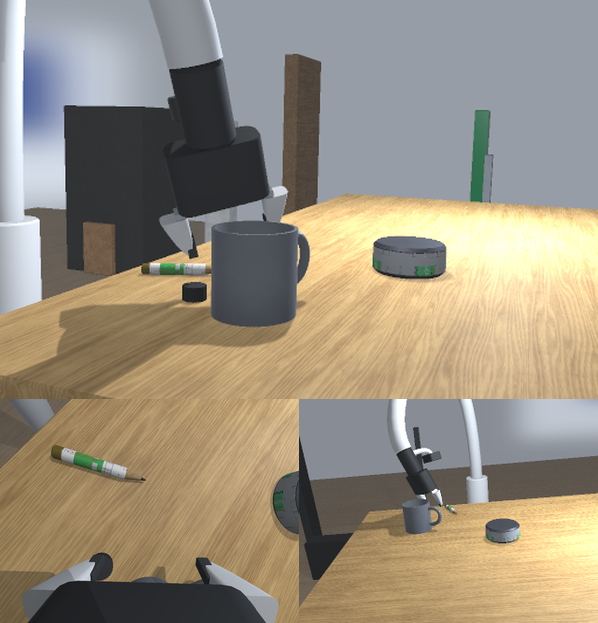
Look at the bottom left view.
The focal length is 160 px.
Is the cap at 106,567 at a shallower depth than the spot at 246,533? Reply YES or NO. YES
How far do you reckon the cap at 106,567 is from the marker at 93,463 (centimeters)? My estimate is 10 cm.
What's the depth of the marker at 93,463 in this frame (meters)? The camera is 0.15 m from the marker at 93,463.
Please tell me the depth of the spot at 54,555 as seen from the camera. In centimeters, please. The camera is 15 cm from the spot at 54,555.
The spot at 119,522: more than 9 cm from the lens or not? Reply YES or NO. YES
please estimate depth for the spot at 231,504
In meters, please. I'd estimate 0.20 m.
